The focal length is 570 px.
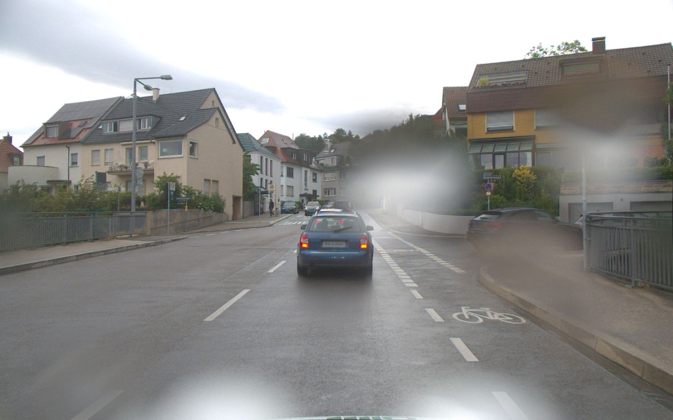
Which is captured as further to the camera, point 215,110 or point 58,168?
point 58,168

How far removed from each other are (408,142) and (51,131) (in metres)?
36.9

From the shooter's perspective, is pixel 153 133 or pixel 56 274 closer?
pixel 56 274

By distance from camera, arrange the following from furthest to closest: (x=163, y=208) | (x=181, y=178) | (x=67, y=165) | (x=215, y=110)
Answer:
(x=67, y=165)
(x=215, y=110)
(x=181, y=178)
(x=163, y=208)

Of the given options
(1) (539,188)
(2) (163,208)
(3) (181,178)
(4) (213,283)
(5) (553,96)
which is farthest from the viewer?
(3) (181,178)

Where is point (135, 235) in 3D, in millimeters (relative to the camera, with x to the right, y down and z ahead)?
(-10492, 1377, 28699)

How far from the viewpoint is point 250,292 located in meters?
10.6

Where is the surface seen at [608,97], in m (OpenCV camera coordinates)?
(17.46, -6.83, 37.05)

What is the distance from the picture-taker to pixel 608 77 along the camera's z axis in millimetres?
37575

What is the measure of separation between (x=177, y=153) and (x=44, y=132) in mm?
17154

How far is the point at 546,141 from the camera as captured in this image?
38343 mm

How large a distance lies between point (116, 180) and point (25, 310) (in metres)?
46.3

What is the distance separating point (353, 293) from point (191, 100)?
47.6m

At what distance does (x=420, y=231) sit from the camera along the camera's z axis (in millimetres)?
36025

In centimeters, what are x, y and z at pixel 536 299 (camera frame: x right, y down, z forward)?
(306, 140, 892)

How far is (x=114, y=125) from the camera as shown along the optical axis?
54084 millimetres

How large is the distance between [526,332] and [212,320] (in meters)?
4.23

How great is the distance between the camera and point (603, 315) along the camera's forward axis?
7535 mm

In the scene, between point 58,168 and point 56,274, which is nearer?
point 56,274

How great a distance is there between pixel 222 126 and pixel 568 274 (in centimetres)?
4363

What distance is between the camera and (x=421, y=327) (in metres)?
7.45

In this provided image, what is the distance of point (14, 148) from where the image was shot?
214 ft

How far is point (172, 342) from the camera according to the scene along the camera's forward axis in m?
6.51
